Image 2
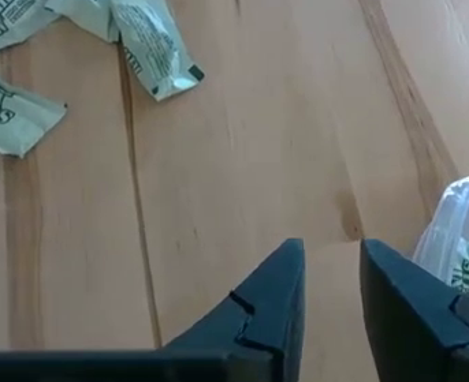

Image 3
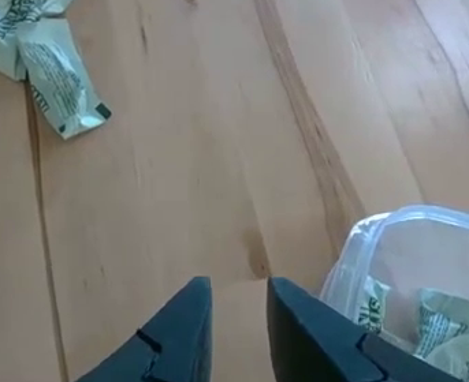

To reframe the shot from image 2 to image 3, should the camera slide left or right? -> Right.
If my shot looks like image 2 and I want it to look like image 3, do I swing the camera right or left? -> Right.
